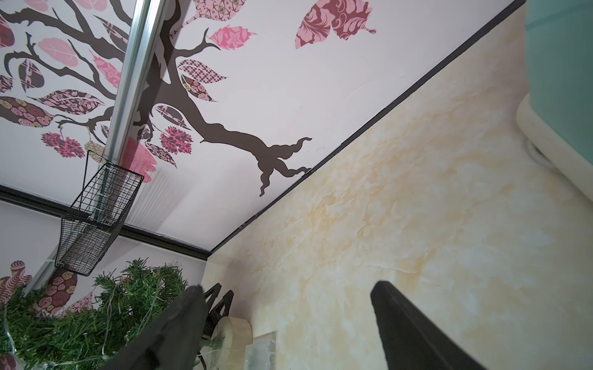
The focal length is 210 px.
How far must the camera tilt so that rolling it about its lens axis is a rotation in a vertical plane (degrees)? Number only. 30
